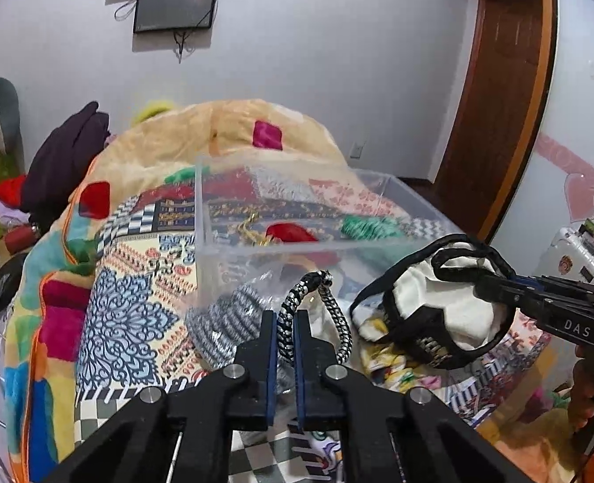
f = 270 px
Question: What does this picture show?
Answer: A black gripper holds a black-and-white braided cord in front of a clear plastic bin on a bed covered with patterned fabric.

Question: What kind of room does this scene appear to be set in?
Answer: A bedroom

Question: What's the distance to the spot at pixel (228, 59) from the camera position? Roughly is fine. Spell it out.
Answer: one thousand one hundred sixty-five millimetres

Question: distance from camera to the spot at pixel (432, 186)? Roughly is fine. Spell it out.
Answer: two thousand two hundred eighteen millimetres

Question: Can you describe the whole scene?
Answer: A black two-jawed gripper holds a patterned cord above a bed with colourful, patterned covers, where a clear plastic bin and a black-and-white fabric bag sit. Another black device reaches in from the right, with a hand near it. Behind the bed are a pale wall with a dark screen on it and a brown wooden door.

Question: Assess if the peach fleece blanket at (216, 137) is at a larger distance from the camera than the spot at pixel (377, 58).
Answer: no

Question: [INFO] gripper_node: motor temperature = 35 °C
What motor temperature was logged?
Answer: The logged motor temperature was 35 °C.

